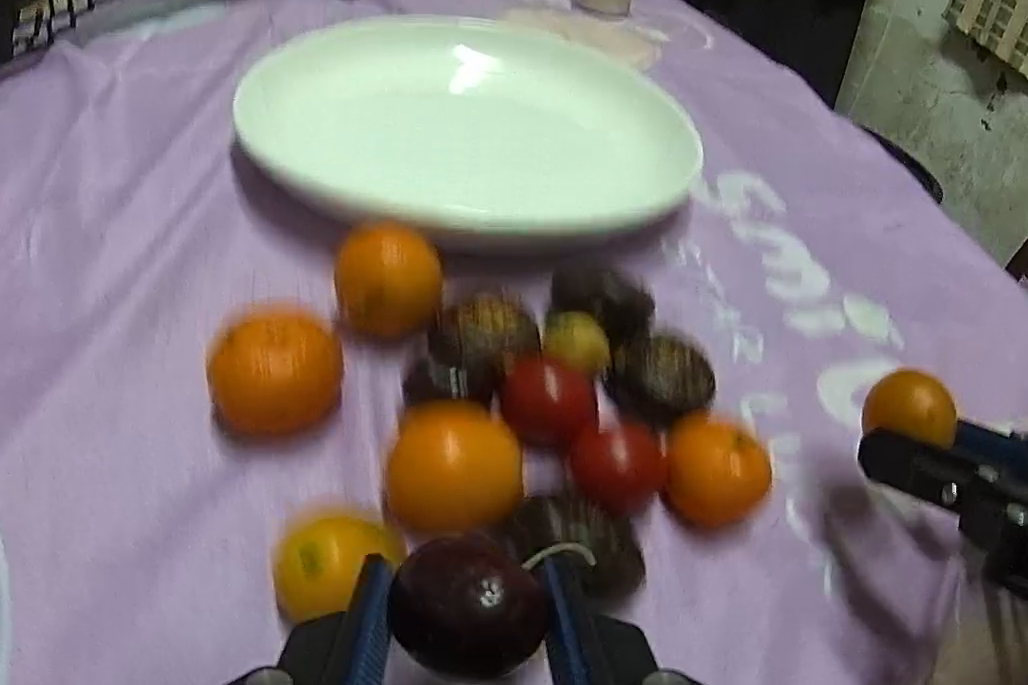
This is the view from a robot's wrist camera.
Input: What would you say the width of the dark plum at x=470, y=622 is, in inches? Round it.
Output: 1 inch
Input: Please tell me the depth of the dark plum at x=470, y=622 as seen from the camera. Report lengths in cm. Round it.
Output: 10 centimeters
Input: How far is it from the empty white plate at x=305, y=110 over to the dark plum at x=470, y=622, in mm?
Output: 316 millimeters
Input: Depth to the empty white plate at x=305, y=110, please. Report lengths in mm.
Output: 318 millimeters
